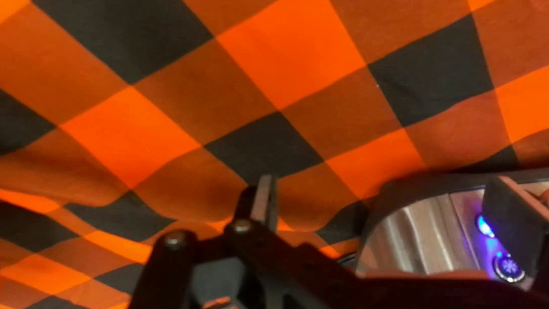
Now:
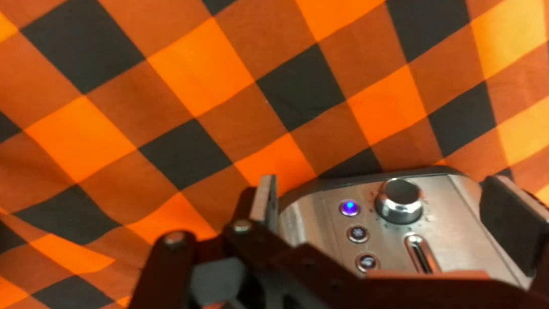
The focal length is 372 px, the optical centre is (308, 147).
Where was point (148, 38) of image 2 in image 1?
[217, 8]
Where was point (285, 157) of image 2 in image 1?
[393, 154]
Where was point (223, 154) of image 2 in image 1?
[312, 151]
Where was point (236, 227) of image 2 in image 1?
on the gripper
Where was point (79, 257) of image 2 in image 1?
[139, 247]
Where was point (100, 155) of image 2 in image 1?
[156, 154]
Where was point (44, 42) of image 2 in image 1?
[67, 15]
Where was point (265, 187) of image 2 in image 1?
on the gripper
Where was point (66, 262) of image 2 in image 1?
[125, 251]
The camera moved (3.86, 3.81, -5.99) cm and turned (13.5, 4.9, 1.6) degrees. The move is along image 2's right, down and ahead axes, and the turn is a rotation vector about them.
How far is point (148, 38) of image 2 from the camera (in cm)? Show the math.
In image 1: (217, 8)
Lens distortion: small
With the camera's turn undone = (217, 8) rotated by (-13.5, -4.9, -1.6) degrees = (186, 102)
Shift in y = 102 - 38 = 64 px
Pixels from centre = 102 - 147 = -45 px
Depth = (focal length * move down - pixels from centre * move ahead) / shift = (372 * 3.81 - (-45) * (-5.99)) / 64 = (1417.32 - 269.55) / 64 = 1147.77 / 64 = 17.9 cm
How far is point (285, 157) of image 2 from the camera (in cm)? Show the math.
In image 1: (393, 154)
Lens distortion: small
With the camera's turn undone = (393, 154) rotated by (-13.5, -4.9, -1.6) degrees = (364, 241)
Shift in y = 241 - 157 = 84 px
Pixels from centre = 241 - 147 = 94 px
Depth = (focal length * move down - pixels from centre * move ahead) / shift = (372 * 3.81 - 94 * (-5.99)) / 84 = (1417.32 - (-563.06)) / 84 = 1980.38 / 84 = 23.6 cm
